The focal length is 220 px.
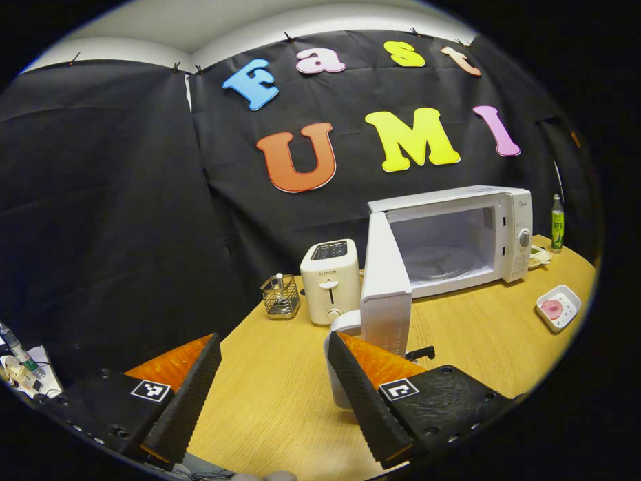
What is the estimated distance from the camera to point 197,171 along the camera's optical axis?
28.92 inches

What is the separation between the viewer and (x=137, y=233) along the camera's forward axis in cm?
53.5

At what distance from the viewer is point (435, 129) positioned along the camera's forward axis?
68.7 cm

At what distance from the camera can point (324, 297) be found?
0.43 metres

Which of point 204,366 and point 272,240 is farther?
point 272,240

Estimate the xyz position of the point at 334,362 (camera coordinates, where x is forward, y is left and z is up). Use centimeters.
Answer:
(12.6, -1.3, -9.1)

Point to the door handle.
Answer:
(342, 393)

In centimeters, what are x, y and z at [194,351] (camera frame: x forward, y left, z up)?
(9.7, 6.9, -7.4)

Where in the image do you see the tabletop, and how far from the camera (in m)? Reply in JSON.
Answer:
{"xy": [269, 391], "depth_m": 0.264}

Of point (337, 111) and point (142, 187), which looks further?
point (337, 111)

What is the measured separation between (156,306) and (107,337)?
240 millimetres

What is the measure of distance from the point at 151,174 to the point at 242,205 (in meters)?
0.38

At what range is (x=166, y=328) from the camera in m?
0.58

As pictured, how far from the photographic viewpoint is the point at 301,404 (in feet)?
0.77

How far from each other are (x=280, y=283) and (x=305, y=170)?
0.51 m

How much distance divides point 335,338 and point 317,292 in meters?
0.30

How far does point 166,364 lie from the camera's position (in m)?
0.07

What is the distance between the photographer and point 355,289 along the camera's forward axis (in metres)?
0.43

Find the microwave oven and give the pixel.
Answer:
[455,236]

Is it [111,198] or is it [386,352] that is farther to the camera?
[111,198]
